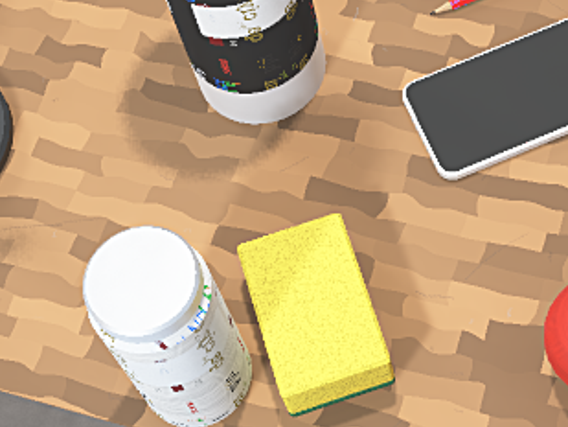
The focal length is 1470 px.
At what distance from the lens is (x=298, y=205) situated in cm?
95.2

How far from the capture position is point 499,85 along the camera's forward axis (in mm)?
958

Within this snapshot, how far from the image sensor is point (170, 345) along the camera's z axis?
2.552 ft

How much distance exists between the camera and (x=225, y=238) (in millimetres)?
949

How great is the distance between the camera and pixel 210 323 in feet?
2.610

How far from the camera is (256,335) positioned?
917mm

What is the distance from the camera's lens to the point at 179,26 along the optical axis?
91.1 centimetres

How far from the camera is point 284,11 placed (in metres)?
0.887
